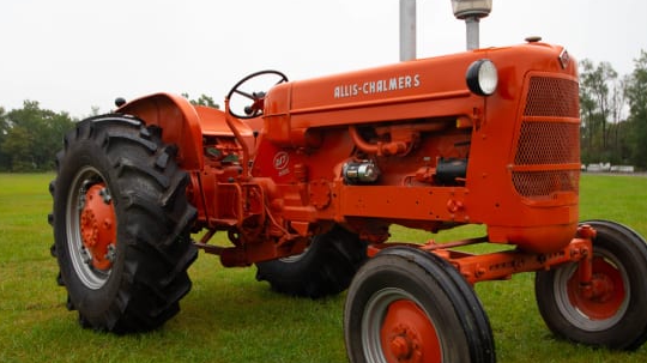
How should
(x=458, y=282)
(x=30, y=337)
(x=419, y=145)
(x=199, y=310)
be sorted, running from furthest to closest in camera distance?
(x=199, y=310) → (x=30, y=337) → (x=419, y=145) → (x=458, y=282)

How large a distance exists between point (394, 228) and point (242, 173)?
6.54 m

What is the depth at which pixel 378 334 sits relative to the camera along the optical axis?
10.2 ft

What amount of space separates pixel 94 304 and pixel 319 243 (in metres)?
1.90

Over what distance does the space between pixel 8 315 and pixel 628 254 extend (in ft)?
15.0

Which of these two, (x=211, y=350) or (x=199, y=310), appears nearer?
(x=211, y=350)

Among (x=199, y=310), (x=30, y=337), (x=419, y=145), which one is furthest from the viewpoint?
(x=199, y=310)

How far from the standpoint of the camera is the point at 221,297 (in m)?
5.61

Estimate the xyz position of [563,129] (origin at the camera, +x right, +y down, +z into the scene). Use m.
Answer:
(1.24, -0.26, 3.21)

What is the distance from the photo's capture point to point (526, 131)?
305cm

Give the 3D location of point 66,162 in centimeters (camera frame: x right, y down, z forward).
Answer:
(-200, -15, 481)

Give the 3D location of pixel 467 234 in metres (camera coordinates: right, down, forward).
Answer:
(2.45, 0.90, 10.46)

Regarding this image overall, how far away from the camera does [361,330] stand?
309cm

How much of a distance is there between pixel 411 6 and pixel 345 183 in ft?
3.68

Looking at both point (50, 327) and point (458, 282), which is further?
point (50, 327)

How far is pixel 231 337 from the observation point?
4225mm

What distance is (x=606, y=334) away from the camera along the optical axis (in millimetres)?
3848

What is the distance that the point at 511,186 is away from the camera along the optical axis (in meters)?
3.03

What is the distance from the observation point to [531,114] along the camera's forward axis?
3.04 m

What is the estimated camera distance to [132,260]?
3981 millimetres

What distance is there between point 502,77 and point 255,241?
7.70 ft

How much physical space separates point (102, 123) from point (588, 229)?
136 inches

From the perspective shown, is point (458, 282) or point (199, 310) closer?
point (458, 282)
